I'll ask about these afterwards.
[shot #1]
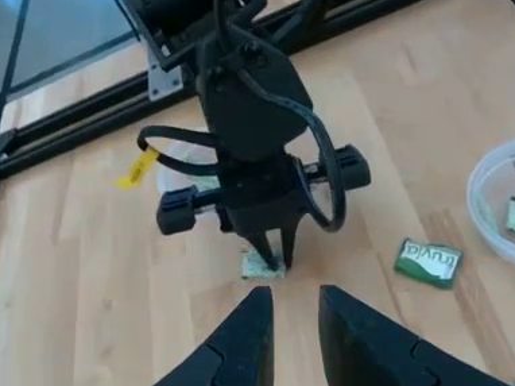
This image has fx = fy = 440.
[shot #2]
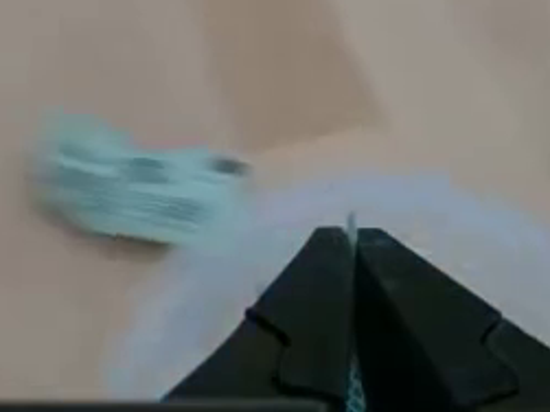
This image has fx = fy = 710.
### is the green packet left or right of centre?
left

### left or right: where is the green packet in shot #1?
right

